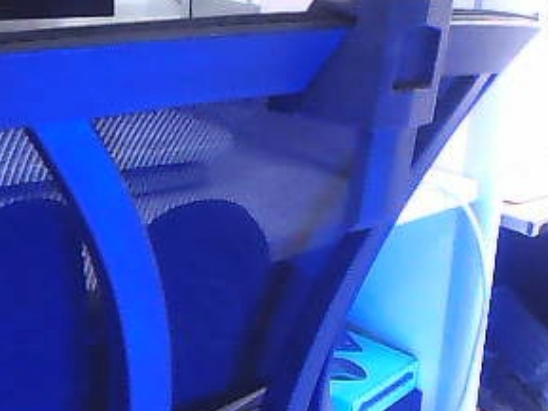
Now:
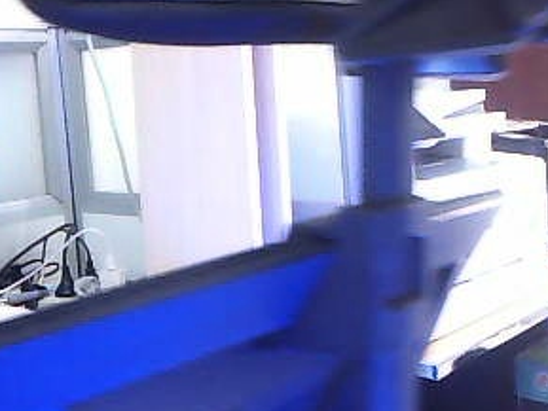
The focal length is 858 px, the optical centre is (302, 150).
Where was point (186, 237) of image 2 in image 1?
hidden
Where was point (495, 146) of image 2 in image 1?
out of view
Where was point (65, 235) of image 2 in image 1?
hidden
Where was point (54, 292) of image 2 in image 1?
hidden
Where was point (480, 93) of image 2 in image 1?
out of view
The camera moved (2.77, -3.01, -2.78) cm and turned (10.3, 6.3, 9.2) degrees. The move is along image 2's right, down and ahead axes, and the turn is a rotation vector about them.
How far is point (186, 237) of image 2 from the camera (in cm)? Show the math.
Same point in image 1: hidden, so can't triangulate
Estimated depth ~ 114.9 cm
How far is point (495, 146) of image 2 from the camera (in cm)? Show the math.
Same point in image 1: out of view, so can't triangulate
Estimated depth ~ 160.6 cm
